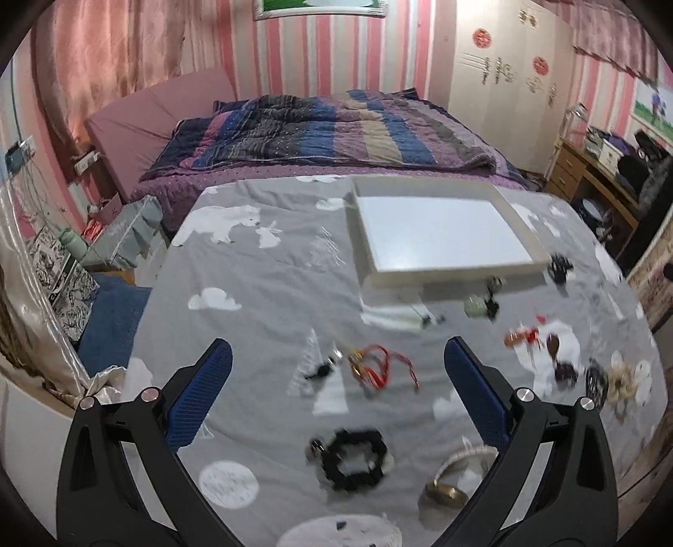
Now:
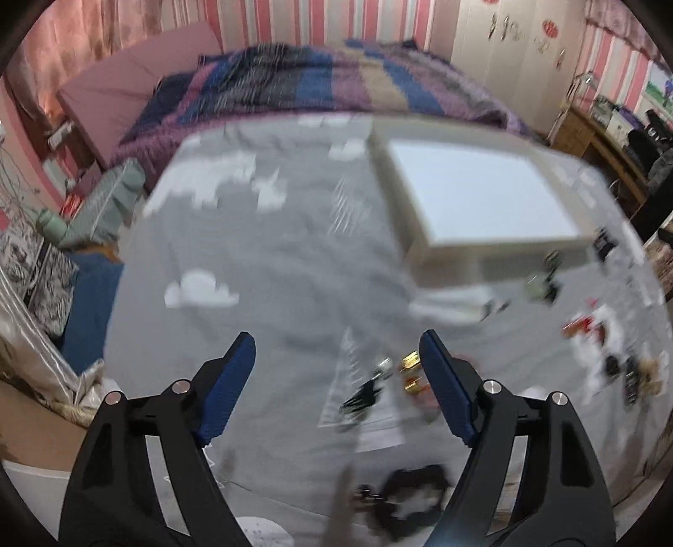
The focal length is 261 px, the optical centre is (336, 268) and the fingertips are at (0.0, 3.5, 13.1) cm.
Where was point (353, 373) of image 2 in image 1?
[314, 358]
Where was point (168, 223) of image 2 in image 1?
[193, 253]
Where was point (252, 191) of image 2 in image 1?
[256, 233]
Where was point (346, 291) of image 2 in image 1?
[315, 304]
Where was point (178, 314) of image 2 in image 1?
[197, 315]
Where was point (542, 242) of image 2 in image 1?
[483, 268]
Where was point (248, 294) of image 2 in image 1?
[247, 303]
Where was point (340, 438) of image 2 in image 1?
[301, 403]
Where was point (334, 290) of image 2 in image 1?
[307, 303]
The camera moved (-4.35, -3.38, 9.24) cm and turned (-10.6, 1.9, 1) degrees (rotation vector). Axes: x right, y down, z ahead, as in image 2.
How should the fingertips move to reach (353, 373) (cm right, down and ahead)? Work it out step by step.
Match in image 1: (314, 358)
Lens distortion: small
Corrected for the turn = (314, 358) rotated by (10.6, -1.9, -1) degrees = (308, 307)
Parallax in y = 307 - 373 = -66 px
Pixels from centre = 307 - 268 = 39 px
Depth = (focal length · move down - pixels from centre · move ahead) / parallax = (261 · (-3.38) - 39 · 9.24) / (-66) = (-882.18 - 360.36) / (-66) = -1242.54 / (-66) = 18.8 cm
Right of the camera ≈ 1.3 cm
Down from the camera ≈ 8.1 cm
From the fingertips = (right, down, depth) - fingertips = (1.3, 8.1, 18.8) - (0.0, 3.5, 13.1) = (1.3, 4.6, 5.7) cm
If I closed now, would that point be between the fingertips? no
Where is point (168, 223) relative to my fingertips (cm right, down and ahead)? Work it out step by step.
Match in image 1: (193, 253)
Lens distortion: too large to triangulate
Depth ≈ 25.5 cm
Right of the camera ≈ -19.5 cm
Down from the camera ≈ -5.2 cm
From the fingertips = (right, down, depth) - fingertips = (-19.5, -5.2, 25.5) - (0.0, 3.5, 13.1) = (-19.5, -8.7, 12.4) cm
If I closed now, would that point be between the fingertips? no
